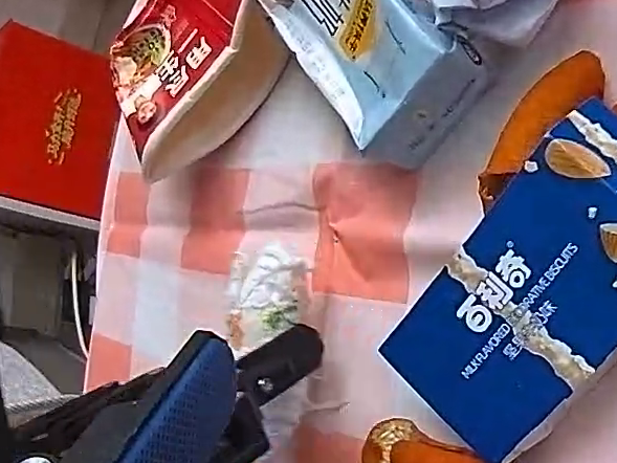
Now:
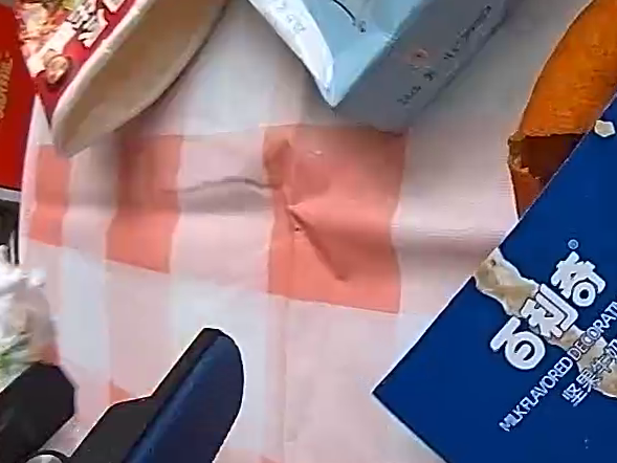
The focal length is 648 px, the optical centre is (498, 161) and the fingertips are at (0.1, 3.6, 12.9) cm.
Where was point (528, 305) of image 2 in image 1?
[481, 286]
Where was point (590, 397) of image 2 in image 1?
[521, 354]
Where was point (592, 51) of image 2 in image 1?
[534, 116]
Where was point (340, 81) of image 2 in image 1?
[367, 132]
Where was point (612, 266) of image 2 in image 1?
[535, 260]
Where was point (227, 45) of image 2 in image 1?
[285, 101]
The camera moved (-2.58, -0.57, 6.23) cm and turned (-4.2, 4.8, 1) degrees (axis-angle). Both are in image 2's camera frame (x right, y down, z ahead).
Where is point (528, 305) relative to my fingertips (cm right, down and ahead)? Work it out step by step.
Same point in image 1: (481, 286)
Lens distortion: small
With the camera's turn undone = (481, 286) rotated by (4.2, -4.8, -1) degrees = (429, 239)
Shift in x = 429 − 528 = -99 px
Pixels from centre = 429 − 498 = -69 px
Depth = (focal length × move right − pixels from centre × move ahead) ÷ shift = (648 × (-2.58) − (-69) × 6.23) ÷ (-99) = (-1671.84 − (-429.87)) ÷ (-99) = -1241.97 ÷ (-99) = 12.5 cm
Right of the camera = (x − centre x) × depth ÷ focal length = (528 − 498) × 12.5 ÷ 648 = 0.6 cm
Down from the camera = (y − centre y) × depth ÷ focal length = (305 − 161) × 12.5 ÷ 648 = 2.8 cm
Offset = (right, down, depth) − fingertips = (0.6, 2.8, 12.5) − (0.1, 3.6, 12.9) = (0.5, -0.8, -0.4) cm
Between the fingers? yes
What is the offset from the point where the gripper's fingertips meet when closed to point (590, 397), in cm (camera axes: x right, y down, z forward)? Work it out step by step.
Same point in image 1: (521, 354)
Lens distortion: large, but it has little effect on this depth
With the camera's turn undone = (521, 354) rotated by (4.2, -4.8, -1) degrees = (470, 303)
Shift in x = 470 − 590 = -120 px
Pixels from centre = 470 − 498 = -28 px
Depth = (focal length × move right − pixels from centre × move ahead) ÷ shift = (648 × (-2.58) − (-28) × 6.23) ÷ (-120) = (-1671.84 − (-174.44)) ÷ (-120) = -1497.4 ÷ (-120) = 12.5 cm
Right of the camera ≈ 1.9 cm
Down from the camera ≈ 4.8 cm
Offset = (right, down, depth) − fingertips = (1.9, 4.8, 12.5) − (0.1, 3.6, 12.9) = (1.8, 1.2, -0.4) cm
Between the fingers? maybe
